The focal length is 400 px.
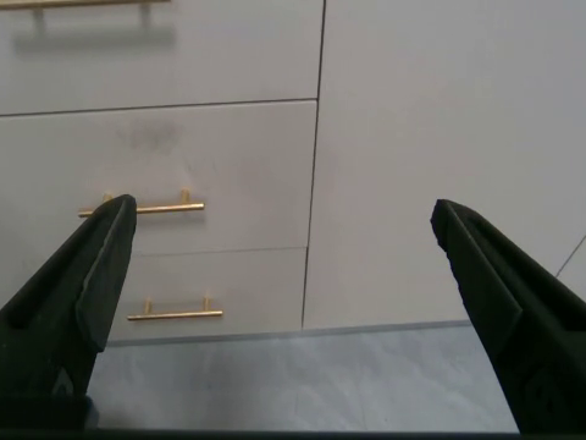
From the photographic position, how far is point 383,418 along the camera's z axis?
711 millimetres

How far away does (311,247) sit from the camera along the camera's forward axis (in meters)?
0.605

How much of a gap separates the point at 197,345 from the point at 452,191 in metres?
0.552

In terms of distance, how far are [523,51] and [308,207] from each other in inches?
11.35

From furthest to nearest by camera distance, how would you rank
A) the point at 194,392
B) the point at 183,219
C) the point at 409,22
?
1. the point at 194,392
2. the point at 183,219
3. the point at 409,22

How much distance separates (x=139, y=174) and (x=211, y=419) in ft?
1.554

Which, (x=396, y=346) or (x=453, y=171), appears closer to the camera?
(x=453, y=171)

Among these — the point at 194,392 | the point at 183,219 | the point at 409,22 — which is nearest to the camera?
the point at 409,22

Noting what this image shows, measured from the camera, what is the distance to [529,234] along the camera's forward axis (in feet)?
2.148

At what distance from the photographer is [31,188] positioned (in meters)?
0.449

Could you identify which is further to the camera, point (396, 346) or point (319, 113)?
point (396, 346)

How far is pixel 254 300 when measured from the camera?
68.7 cm

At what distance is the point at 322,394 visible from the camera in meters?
0.736

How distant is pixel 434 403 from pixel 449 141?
0.489 meters

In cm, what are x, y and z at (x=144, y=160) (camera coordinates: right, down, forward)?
(-17.1, -6.8, 44.7)

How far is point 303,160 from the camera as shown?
0.484 meters

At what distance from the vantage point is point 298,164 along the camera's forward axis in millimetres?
488

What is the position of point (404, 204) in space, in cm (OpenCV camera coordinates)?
(15.3, -2.1, 56.7)

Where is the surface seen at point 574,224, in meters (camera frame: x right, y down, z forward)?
(0.432, 0.007, 0.652)

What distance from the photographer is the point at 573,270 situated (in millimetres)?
754

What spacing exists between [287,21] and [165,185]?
0.765 ft

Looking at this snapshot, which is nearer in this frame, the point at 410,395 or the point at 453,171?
the point at 453,171

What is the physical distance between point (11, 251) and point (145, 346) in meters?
0.353
